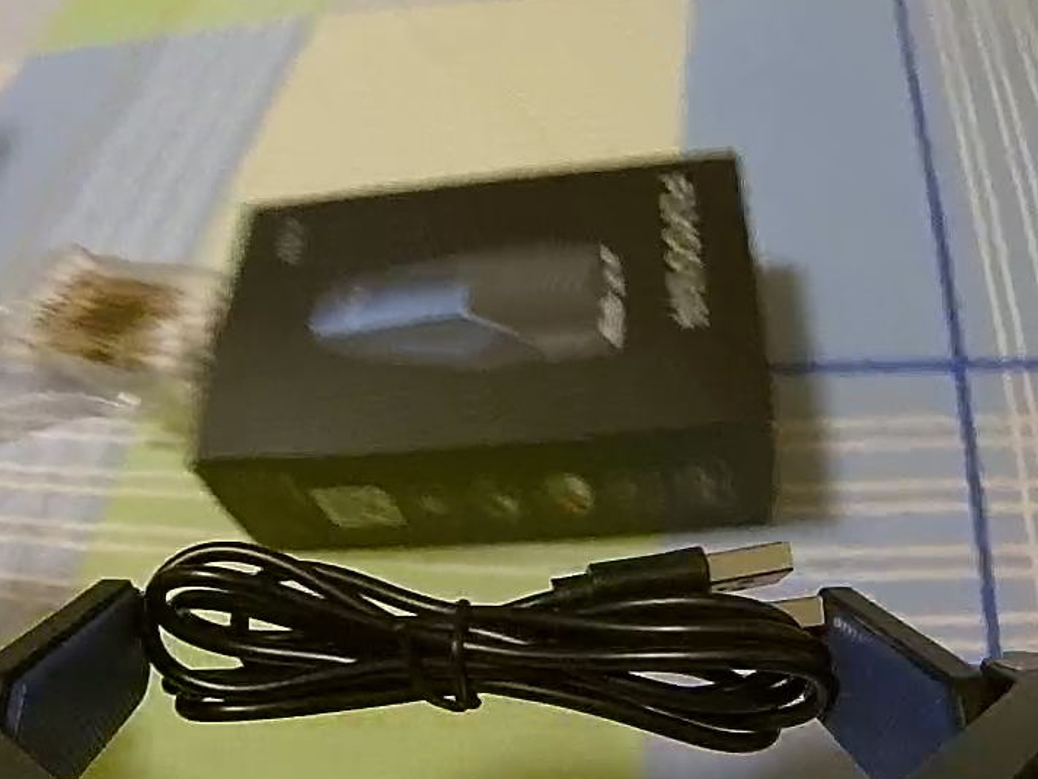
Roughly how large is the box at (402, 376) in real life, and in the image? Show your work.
Actual size: about 12.2 cm
Endpoints: (204, 399), (762, 335)
Size in the image = sqrt((762 - 204)^2 + (399 - 335)^2) = 562 px
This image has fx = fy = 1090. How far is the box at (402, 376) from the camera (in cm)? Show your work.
Depth = focal length * actual size / size in the image = 1090 * 12.2 / 562 = 23.7 cm
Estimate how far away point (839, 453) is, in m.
0.246
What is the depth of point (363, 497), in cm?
23.5
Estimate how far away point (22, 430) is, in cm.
30.4
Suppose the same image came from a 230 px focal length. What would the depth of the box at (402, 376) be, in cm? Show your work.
Depth = focal length * actual size / size in the image = 230 * 12.2 / 562 = 5.0 cm
